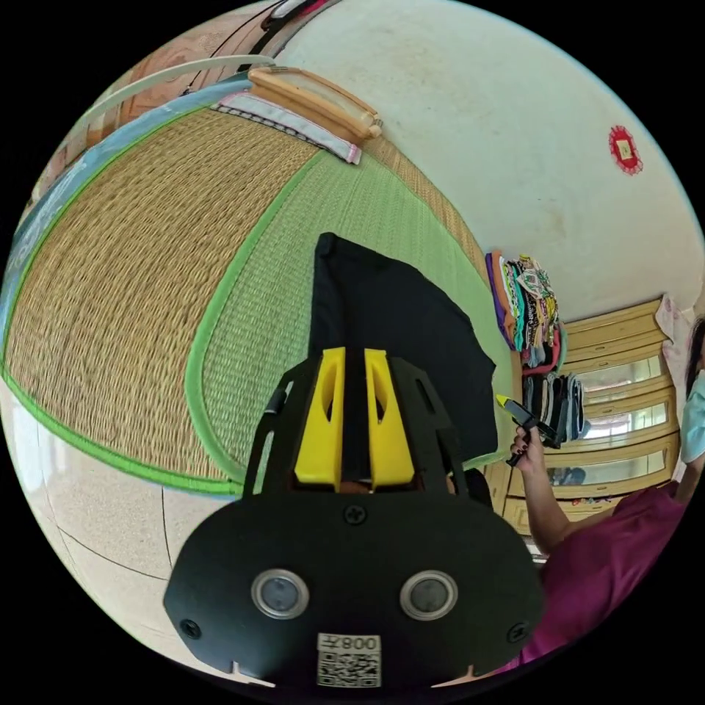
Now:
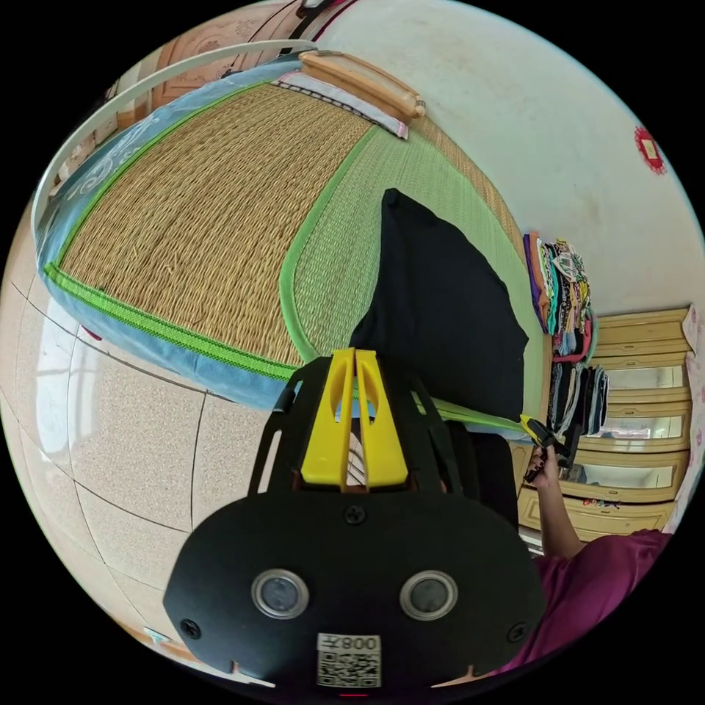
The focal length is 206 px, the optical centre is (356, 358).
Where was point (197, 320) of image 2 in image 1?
[113, 437]
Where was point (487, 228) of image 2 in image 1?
[447, 255]
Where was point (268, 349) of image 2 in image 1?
[186, 464]
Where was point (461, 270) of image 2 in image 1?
[416, 319]
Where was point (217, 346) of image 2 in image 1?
[136, 465]
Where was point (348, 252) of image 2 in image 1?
[269, 328]
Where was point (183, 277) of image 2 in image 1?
[91, 388]
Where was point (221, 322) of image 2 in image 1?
[134, 439]
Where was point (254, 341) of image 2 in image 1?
[170, 458]
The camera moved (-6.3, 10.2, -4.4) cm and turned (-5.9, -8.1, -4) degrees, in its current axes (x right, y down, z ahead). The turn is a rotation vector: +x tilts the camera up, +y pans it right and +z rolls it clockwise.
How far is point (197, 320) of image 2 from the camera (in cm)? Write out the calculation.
In image 1: (113, 437)
Lens distortion: too large to triangulate
Depth by eye ~ 20.5 cm
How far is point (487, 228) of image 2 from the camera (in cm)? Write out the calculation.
In image 1: (447, 255)
Lens distortion: too large to triangulate
Depth by eye ~ 68.4 cm
